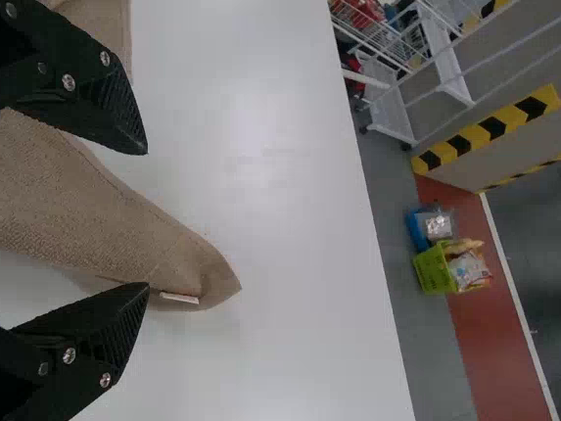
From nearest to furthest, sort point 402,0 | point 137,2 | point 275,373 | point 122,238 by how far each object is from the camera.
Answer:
point 122,238 → point 275,373 → point 137,2 → point 402,0

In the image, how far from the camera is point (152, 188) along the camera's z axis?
339mm

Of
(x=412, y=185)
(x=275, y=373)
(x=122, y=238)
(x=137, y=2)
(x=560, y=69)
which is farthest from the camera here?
(x=412, y=185)

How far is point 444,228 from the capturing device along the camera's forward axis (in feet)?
6.623

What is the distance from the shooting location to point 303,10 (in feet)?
2.007

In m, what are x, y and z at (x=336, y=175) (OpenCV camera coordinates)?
(0.072, -0.045, 0.500)

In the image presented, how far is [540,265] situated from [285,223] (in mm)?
3419

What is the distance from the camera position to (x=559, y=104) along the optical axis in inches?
69.81

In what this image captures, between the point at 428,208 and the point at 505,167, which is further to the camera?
the point at 505,167

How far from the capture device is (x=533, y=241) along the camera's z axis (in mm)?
3160

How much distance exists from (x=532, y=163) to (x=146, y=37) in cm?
260.7

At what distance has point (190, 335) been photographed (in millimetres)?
308

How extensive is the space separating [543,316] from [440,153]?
1593 mm

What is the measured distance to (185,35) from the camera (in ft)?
1.428

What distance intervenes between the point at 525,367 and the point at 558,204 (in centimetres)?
250.4

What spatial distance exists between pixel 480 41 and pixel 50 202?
2397 millimetres

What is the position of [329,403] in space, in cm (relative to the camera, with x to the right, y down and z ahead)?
(4.6, 18.4, 36.0)

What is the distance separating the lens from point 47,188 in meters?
0.276

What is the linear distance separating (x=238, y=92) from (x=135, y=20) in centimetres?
12.8

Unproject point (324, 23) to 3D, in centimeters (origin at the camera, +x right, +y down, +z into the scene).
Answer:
(7.2, -30.9, 63.6)

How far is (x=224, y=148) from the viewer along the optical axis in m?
0.407

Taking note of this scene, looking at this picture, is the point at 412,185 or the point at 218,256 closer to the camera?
the point at 218,256

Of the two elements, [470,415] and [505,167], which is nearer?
[470,415]
